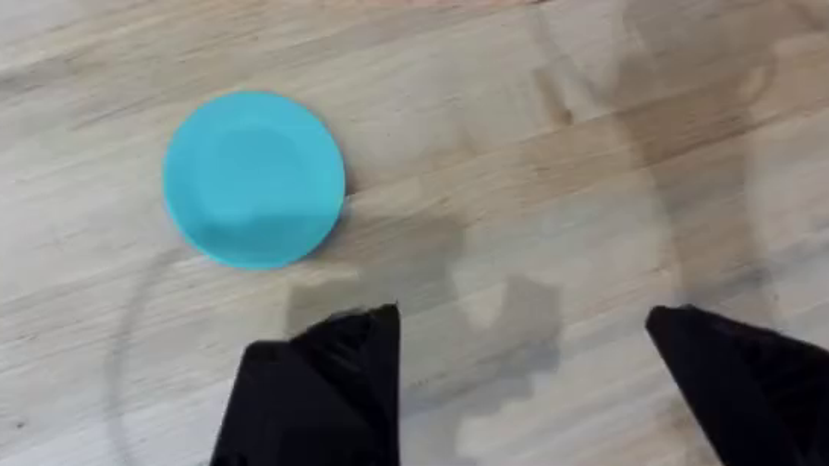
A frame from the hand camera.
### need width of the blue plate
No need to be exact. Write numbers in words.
Eleven centimetres.

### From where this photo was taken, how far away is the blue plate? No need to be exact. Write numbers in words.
Thirty-six centimetres.

